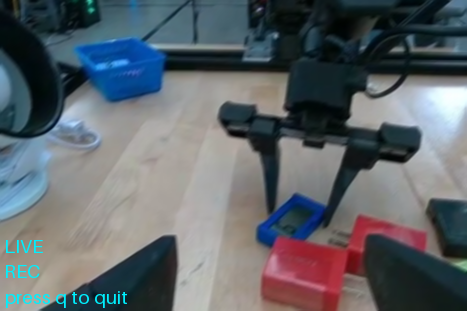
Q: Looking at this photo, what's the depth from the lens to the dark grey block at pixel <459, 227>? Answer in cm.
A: 30.8 cm
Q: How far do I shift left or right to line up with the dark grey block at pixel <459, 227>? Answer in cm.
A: 17.6 cm right
